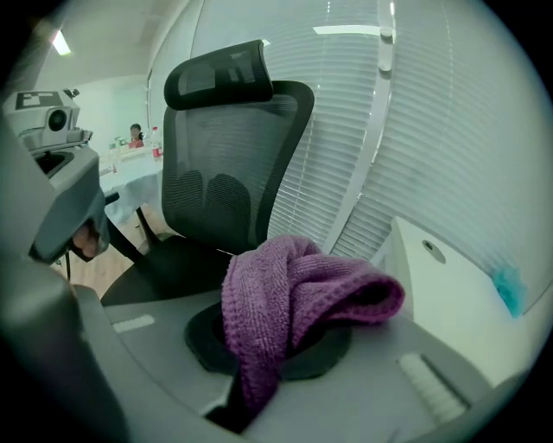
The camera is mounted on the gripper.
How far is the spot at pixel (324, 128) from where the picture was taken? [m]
~0.312 meters.
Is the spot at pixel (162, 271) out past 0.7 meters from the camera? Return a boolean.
False
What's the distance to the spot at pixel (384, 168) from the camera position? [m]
~0.264 meters.
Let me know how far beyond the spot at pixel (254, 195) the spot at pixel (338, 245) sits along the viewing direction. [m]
~0.070 meters.
